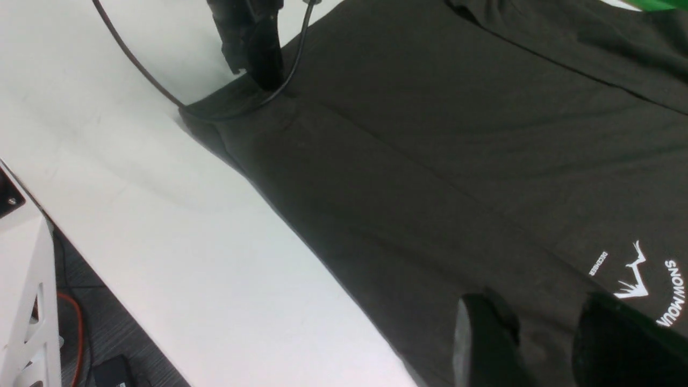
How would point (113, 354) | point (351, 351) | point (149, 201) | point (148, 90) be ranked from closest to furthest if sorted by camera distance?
point (351, 351)
point (149, 201)
point (148, 90)
point (113, 354)

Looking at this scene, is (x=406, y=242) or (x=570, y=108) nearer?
(x=406, y=242)

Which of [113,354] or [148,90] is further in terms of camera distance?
[113,354]

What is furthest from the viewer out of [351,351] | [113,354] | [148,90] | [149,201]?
[113,354]

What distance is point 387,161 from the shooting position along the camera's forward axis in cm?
50.8

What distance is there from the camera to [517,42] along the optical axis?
1.958 ft

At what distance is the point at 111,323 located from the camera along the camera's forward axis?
1.247 m

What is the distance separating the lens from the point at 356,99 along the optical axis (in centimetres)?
55.7

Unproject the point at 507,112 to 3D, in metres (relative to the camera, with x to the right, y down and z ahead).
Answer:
(0.170, -0.101, 0.542)

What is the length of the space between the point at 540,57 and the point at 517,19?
0.068m

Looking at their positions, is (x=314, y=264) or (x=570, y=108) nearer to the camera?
(x=314, y=264)

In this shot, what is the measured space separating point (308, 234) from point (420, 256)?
108 mm

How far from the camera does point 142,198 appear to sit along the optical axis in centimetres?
49.2

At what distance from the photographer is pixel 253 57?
50.2cm

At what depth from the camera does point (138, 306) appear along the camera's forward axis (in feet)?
1.412

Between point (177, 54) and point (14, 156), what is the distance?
212 mm

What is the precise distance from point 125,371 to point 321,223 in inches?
36.92

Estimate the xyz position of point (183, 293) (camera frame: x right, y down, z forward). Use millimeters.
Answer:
(-152, 81, 437)

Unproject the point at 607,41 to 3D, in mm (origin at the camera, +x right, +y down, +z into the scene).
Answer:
(305, -194, 589)

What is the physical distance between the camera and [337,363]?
1.313 feet

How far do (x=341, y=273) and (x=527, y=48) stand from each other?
36.6 centimetres

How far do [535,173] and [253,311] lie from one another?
12.10 inches

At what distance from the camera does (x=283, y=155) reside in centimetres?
51.4
